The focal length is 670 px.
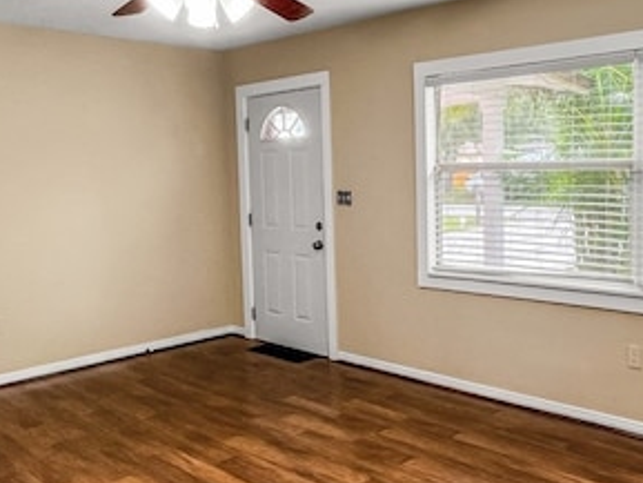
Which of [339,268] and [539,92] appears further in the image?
[339,268]

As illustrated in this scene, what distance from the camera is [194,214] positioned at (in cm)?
553

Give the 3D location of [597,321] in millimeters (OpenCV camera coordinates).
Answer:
(1467, 423, 3482)

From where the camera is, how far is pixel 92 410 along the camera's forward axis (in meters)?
4.08

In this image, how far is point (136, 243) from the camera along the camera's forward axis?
522 cm

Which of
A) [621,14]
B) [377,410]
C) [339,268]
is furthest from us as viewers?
[339,268]

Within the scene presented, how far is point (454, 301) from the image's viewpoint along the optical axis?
415 centimetres

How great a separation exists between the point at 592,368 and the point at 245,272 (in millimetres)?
3015

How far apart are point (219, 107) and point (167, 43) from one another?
0.66 metres

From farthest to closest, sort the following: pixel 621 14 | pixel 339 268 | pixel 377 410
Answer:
pixel 339 268, pixel 377 410, pixel 621 14

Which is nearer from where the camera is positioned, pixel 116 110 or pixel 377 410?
pixel 377 410

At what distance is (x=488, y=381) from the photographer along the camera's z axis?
4.02 meters

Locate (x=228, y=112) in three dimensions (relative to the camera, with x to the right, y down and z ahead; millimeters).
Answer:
(-760, -1074, 5621)

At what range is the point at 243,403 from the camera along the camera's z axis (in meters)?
4.10

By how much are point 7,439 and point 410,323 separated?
240 cm

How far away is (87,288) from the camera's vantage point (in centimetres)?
498

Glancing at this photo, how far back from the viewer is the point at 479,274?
158 inches

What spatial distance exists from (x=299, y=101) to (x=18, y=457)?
2923 millimetres

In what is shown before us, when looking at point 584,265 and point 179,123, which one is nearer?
point 584,265

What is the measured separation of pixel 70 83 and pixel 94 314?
165 cm

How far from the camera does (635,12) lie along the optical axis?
3175 millimetres

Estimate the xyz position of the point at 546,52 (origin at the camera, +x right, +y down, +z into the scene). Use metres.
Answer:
(1.22, -1.02, 3.53)

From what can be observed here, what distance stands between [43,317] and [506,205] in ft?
10.5
